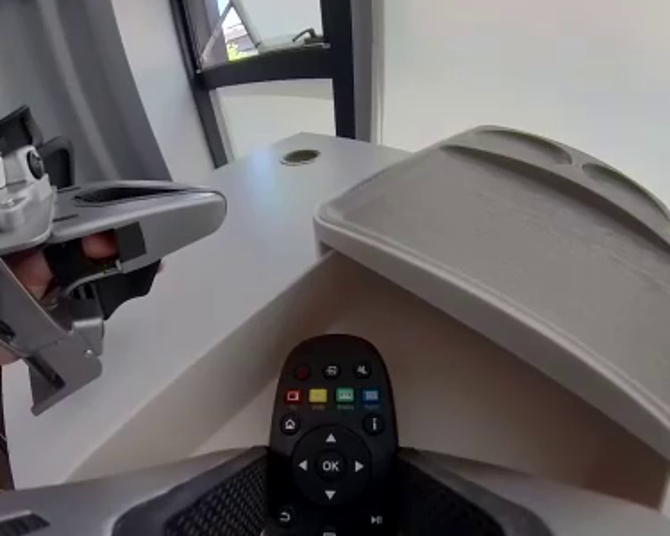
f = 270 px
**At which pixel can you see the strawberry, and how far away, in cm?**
This photo doesn't show any strawberry.

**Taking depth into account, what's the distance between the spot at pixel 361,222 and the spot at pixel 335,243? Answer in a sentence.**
The 3D distance between the spot at pixel 361,222 and the spot at pixel 335,243 comes to 1.6 cm.

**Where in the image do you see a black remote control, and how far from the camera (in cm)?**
329,517, 7.9 cm

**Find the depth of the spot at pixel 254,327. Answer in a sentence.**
The spot at pixel 254,327 appears at a camera distance of 12.1 cm.

